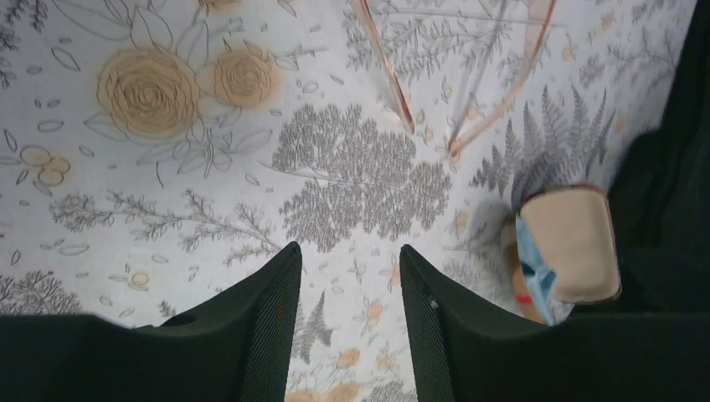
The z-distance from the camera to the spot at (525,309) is 27.6 cm.
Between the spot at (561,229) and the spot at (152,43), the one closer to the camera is the spot at (152,43).
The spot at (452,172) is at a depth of 25.1 cm.
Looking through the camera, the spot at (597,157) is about 31.8 cm away.
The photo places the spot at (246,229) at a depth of 20.0 cm.
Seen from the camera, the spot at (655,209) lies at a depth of 36.4 cm.
